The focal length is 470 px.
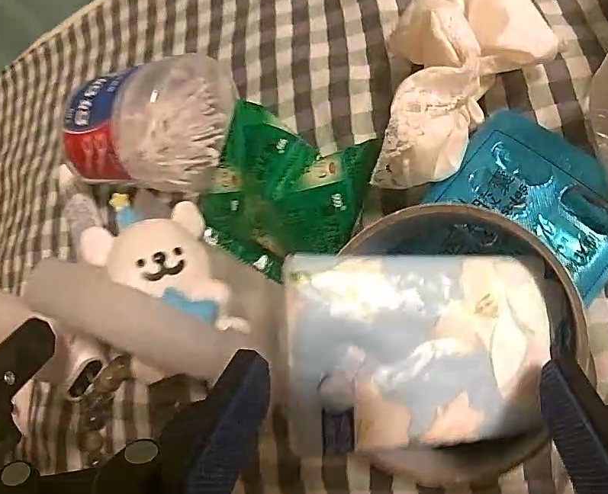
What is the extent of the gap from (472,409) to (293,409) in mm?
46

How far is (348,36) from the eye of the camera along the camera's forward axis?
0.209 m

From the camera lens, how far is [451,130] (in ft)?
0.453

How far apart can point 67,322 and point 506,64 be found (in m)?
0.180

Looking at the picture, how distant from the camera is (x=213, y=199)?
0.202 metres

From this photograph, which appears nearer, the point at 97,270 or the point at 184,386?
the point at 97,270

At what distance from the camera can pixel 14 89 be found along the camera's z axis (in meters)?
0.371

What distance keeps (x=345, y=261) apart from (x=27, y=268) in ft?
0.851

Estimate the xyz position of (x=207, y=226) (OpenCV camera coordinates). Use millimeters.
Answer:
(-43, -9, 207)

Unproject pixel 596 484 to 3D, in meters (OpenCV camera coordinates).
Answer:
(0.051, 0.045, 0.067)

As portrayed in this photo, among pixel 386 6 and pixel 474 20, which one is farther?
pixel 386 6

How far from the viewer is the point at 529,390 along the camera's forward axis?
11.1 cm

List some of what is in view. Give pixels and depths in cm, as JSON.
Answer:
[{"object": "grey tape roll", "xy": [565, 305], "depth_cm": 11.3}, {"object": "blurred blue-and-white soft pack", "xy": [408, 349], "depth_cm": 11.3}, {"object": "white bear toy", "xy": [161, 257], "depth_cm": 17.1}]

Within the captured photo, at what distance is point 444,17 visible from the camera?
0.136m

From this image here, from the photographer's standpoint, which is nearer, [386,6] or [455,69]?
[455,69]

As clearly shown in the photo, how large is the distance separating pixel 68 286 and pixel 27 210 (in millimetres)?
190

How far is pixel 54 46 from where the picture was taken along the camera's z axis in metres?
0.344

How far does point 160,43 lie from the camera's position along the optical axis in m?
0.279
